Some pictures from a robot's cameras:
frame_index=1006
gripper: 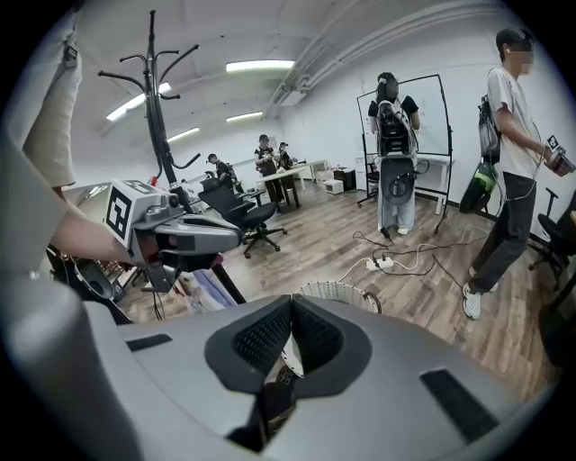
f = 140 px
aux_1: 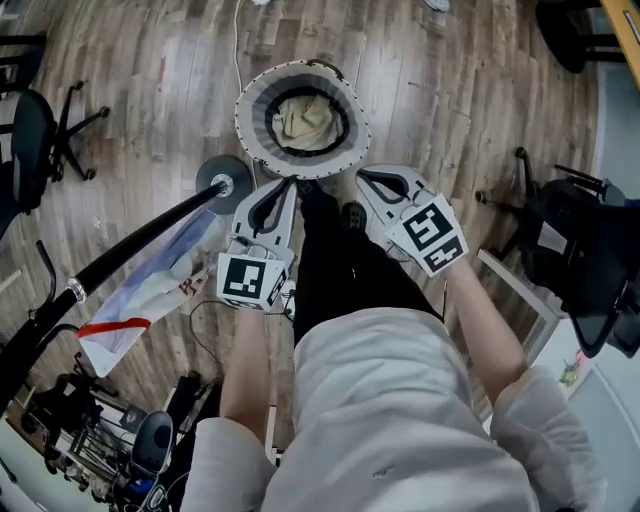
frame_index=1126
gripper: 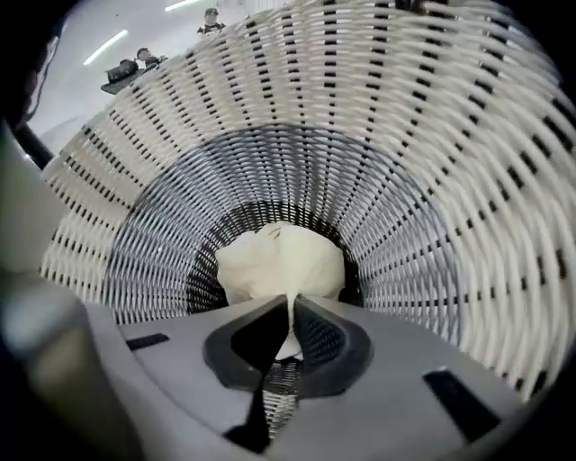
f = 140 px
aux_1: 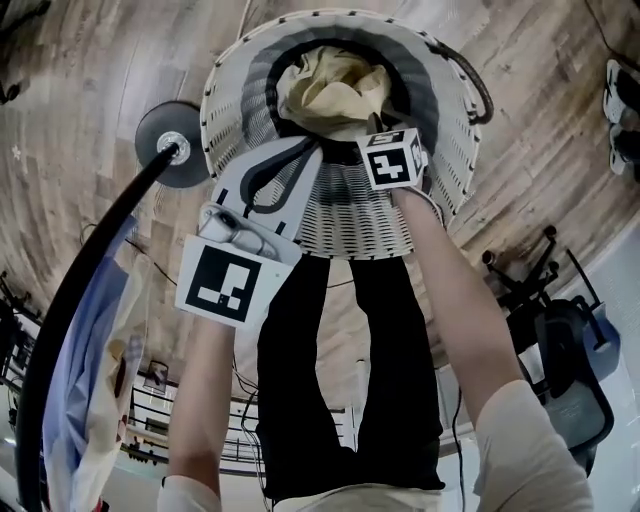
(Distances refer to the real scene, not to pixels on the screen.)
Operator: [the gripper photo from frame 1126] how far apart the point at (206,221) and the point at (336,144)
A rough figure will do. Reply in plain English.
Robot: The real-world distance between the point at (206,221) and the point at (336,144) is approximately 0.3m.
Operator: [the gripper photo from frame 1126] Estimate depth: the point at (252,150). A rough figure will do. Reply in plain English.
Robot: The camera is separated from the point at (252,150) by 0.2m.
